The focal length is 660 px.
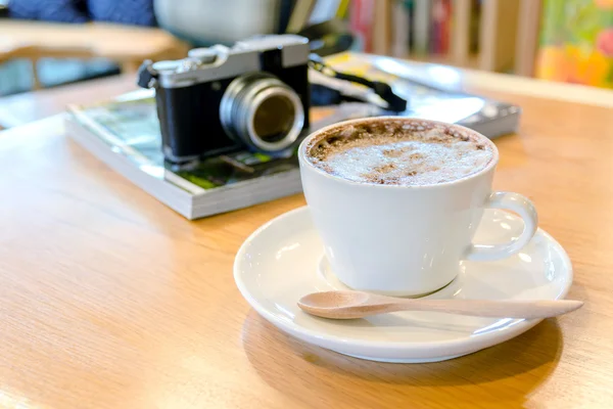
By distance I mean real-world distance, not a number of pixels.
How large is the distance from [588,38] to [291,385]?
6.25 ft

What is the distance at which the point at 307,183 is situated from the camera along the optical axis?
44 centimetres

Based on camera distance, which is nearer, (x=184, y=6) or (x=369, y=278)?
(x=369, y=278)

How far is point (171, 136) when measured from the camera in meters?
0.68

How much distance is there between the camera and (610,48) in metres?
1.94

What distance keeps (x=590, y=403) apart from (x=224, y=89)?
18.7 inches

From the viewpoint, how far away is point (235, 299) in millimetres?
481

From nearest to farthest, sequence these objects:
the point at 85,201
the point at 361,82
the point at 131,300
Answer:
the point at 131,300 < the point at 85,201 < the point at 361,82

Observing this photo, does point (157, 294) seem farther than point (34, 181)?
No

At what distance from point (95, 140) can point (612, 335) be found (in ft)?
1.91

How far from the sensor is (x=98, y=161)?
761 mm

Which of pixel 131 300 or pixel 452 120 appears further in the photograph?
pixel 452 120

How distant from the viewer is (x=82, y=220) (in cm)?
62

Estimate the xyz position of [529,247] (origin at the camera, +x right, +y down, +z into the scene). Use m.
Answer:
(0.16, 0.03, 0.48)

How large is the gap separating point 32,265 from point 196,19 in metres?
1.60

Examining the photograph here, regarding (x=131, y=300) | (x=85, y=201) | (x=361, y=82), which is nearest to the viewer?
(x=131, y=300)

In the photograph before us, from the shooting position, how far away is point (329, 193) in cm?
42

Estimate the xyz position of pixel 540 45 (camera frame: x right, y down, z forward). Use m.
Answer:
(0.73, -0.50, 2.05)

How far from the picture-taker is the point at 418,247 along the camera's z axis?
0.41m

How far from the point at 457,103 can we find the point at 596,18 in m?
1.39

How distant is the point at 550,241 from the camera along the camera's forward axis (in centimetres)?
48

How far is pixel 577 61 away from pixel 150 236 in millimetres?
1788

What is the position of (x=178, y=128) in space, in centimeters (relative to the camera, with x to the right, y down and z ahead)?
(-13, -8, 68)
